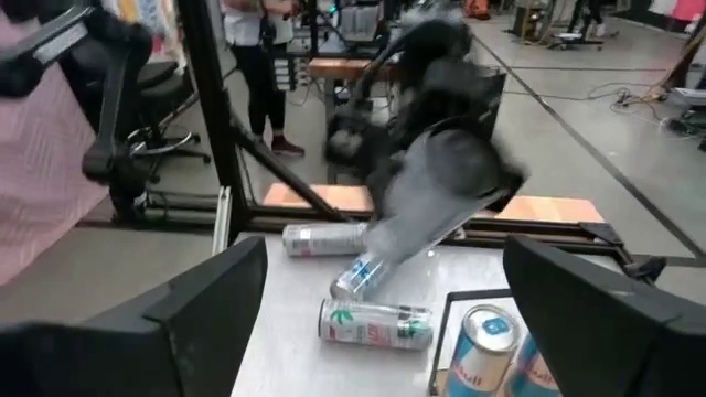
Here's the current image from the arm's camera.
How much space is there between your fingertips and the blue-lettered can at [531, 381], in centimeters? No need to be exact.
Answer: 36
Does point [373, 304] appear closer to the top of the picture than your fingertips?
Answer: no
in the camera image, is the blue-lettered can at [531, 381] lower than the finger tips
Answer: yes
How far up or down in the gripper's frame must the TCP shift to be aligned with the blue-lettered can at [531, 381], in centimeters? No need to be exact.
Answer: down: 25
